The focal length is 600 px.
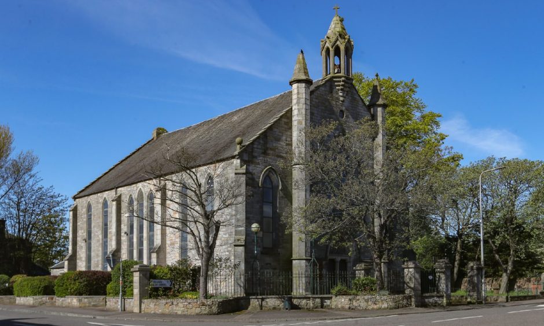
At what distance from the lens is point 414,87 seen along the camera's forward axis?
48.1 metres

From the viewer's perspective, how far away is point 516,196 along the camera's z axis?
1522 inches

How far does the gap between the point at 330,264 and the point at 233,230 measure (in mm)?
6611

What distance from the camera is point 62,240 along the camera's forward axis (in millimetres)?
62531

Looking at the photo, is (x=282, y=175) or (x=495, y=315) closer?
(x=495, y=315)

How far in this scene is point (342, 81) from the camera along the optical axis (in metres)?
37.4

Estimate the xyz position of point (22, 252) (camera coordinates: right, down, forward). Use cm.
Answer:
(-2411, 863, 5784)

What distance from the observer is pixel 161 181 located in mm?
38750

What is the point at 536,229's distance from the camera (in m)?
38.3

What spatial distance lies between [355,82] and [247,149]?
62.5ft

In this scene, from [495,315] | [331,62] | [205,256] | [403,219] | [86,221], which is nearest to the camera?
[495,315]

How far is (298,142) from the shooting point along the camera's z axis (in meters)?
33.2

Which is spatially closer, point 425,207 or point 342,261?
point 425,207

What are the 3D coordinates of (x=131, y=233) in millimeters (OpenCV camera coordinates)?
(-10006, 5054, 42719)

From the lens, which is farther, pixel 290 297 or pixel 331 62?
pixel 331 62

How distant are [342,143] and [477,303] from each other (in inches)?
447

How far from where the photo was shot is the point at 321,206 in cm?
2933

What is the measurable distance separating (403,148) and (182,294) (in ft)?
52.1

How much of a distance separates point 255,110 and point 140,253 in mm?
12647

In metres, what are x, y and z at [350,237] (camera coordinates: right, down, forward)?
(4.11, 3.90, 31.42)

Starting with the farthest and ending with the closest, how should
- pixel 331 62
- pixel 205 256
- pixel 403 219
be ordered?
pixel 331 62 → pixel 403 219 → pixel 205 256

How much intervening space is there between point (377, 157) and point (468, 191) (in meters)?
8.23

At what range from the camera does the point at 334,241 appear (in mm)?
30688
